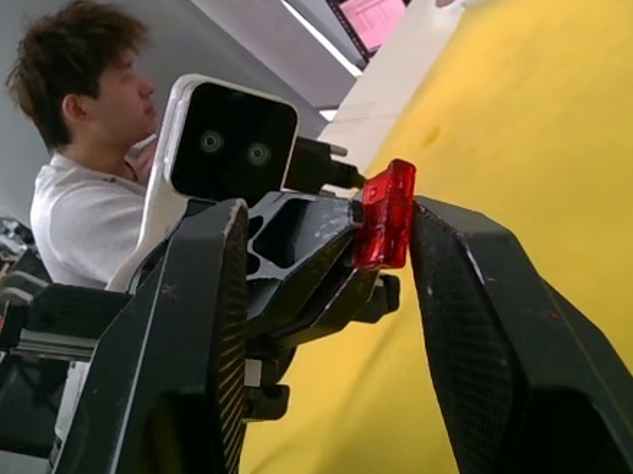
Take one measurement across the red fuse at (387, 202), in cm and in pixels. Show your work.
Real size ≈ 1.9 cm
Edge pixels: (380, 267), (392, 161)
Size in the image = √((392 − 380)² + (267 − 161)²) = 107 px
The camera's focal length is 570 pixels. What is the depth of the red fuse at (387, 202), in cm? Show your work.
Distance = focal length × real size ÷ size in the image = 570 × 1.9 ÷ 107 = 10.1 cm
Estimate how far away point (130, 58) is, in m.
0.901
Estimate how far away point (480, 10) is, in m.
0.592
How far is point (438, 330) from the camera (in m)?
0.083
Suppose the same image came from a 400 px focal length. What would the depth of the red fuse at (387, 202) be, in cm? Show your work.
Distance = focal length × real size ÷ size in the image = 400 × 1.9 ÷ 107 = 7.1 cm
